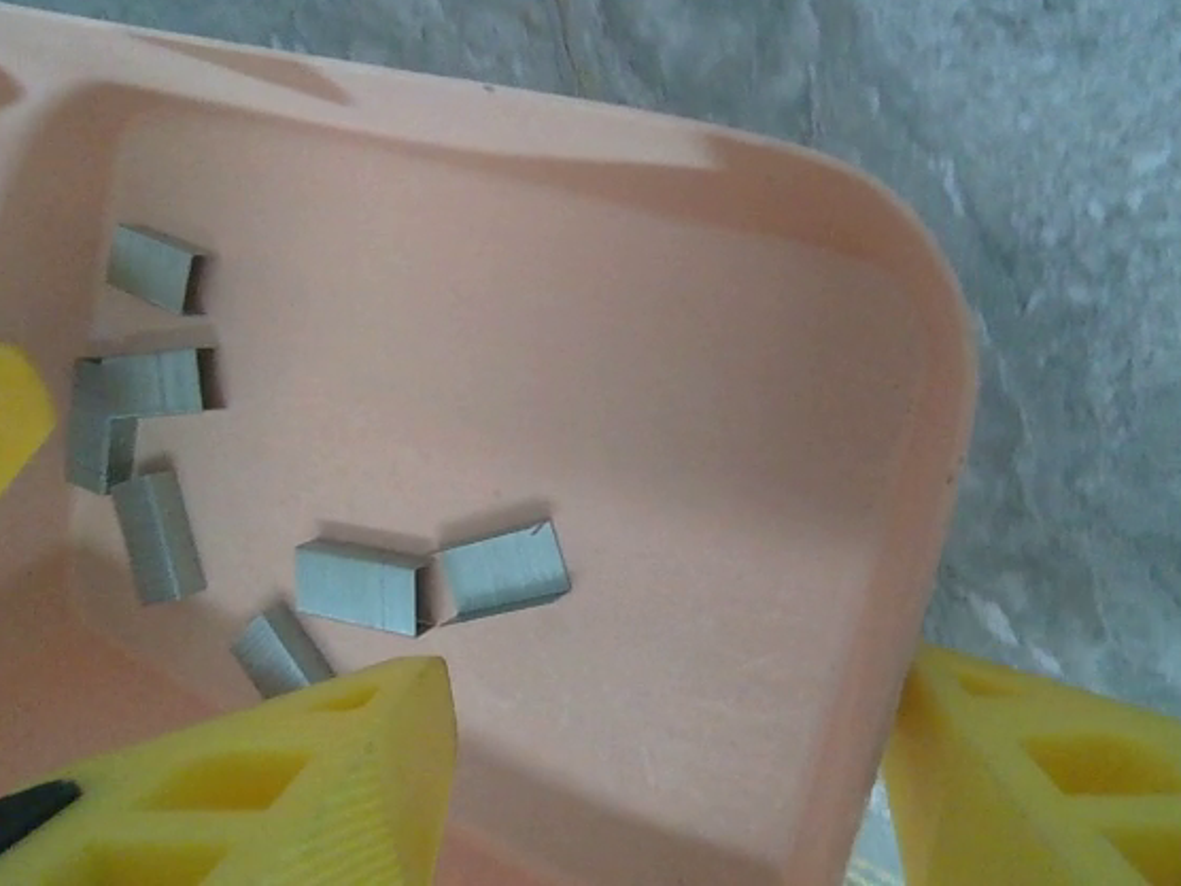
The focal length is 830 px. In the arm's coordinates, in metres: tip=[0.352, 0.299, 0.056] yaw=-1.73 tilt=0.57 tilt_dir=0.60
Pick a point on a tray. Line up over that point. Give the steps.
Tray: at (674, 355)
Spot straight below the gripper: (754, 605)
Error right in the picture ≈ -0.012 m
Error up in the picture ≈ 0.038 m
Picture right, in the arm's axes = (cos(yaw), sin(yaw)) = (cos(-1.73), sin(-1.73)) = (-0.159, -0.987)
Picture up, in the arm's axes = (-sin(yaw), cos(yaw)) = (0.987, -0.159)
Move = error right · picture right + error up · picture up = -0.012 · (-0.159, -0.987) + 0.038 · (0.987, -0.159) = (0.039, 0.006) m
New position = tip + move = (0.352, 0.299) + (0.039, 0.006) = (0.391, 0.305) m
Length of the move = √(0.039² + 0.006²) = 0.039 m
Already lined up (within 0.02 m)? 0.039 ≥ 0.02, so no
